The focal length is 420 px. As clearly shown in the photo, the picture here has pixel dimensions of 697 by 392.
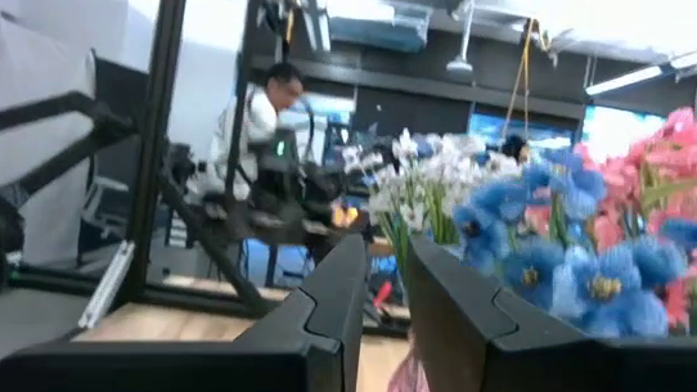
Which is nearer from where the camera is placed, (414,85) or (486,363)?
(486,363)

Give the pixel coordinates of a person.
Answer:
(260, 112)

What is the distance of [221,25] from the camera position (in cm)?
351.1

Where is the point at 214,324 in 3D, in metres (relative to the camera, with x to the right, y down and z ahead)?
(-0.235, 0.225, 0.742)

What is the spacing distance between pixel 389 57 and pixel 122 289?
13.407ft

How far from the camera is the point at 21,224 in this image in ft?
2.467

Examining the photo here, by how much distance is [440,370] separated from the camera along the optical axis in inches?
3.20

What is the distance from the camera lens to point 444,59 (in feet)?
14.318

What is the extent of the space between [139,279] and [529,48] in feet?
14.997

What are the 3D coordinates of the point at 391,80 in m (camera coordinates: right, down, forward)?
(0.458, -1.223, 4.376)

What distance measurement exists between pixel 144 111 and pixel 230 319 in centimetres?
39.8

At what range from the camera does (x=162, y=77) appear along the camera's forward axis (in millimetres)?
718

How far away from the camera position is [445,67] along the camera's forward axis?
14.326 feet

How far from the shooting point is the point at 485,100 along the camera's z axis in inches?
171.72

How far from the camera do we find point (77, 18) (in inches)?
116.82

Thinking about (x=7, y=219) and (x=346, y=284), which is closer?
(x=346, y=284)

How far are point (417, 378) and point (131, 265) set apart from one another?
1.700 feet
